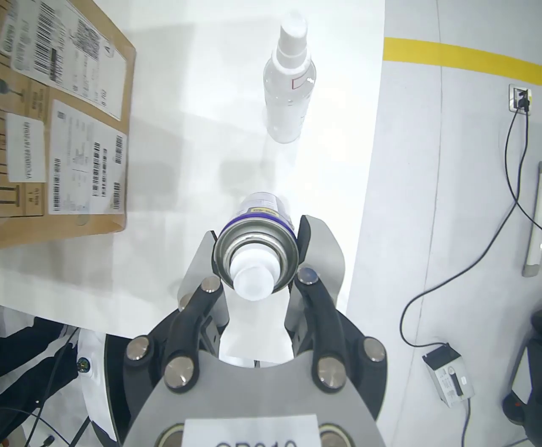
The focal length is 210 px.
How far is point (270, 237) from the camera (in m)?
0.10
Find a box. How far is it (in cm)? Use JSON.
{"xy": [66, 64], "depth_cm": 16.5}
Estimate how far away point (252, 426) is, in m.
0.05
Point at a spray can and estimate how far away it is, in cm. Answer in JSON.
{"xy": [256, 255], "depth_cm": 9.2}
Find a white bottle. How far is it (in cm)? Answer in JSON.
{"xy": [290, 70], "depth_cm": 12.6}
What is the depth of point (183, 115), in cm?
25.0
